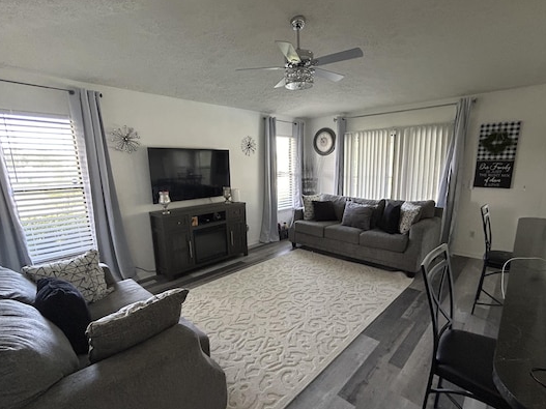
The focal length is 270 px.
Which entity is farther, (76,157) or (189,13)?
(76,157)

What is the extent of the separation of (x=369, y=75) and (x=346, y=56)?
126 centimetres

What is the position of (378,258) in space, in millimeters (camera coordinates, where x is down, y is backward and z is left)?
(746, -3592, -1454)

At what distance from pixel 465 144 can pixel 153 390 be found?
466 cm

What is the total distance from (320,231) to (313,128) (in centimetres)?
262

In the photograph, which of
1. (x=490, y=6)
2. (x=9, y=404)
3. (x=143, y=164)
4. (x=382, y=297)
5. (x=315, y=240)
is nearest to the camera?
(x=9, y=404)

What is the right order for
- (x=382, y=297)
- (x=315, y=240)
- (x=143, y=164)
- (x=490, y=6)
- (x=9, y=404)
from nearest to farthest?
(x=9, y=404) < (x=490, y=6) < (x=382, y=297) < (x=143, y=164) < (x=315, y=240)

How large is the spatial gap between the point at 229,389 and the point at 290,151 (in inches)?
184

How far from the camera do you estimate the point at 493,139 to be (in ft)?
12.1

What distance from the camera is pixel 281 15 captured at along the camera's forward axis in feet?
5.95

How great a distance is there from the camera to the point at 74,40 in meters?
2.16

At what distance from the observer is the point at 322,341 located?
2.16 meters

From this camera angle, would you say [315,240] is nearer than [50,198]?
No

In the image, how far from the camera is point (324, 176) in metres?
5.79

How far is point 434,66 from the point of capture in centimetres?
273

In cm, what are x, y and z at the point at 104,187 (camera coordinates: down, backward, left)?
(-18, -326, 196)

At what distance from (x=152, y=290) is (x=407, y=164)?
4.35m

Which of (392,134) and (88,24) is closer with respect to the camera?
(88,24)

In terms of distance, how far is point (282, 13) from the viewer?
1.80 metres

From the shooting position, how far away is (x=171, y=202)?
3.90 m

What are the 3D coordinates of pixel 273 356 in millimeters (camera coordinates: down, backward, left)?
(1171, -2010, -4)

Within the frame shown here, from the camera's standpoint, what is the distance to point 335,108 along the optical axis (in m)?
4.79

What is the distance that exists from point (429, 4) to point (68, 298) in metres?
2.72
